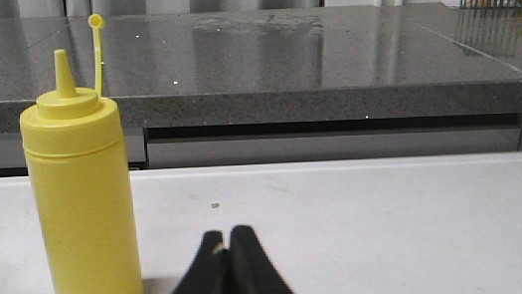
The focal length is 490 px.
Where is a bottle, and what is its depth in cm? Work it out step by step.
Pixel: (73, 135)
Edges: (34, 194), (127, 174)
Apparent size = sqrt((127 - 34)^2 + (194 - 174)^2) = 95 px
Real size: about 5.9 cm
Distance = focal length * real size / apparent size = 490 * 5.9 / 95 = 30.4 cm
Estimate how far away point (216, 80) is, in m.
0.61
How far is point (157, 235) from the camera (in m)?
0.47
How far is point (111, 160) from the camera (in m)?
0.31
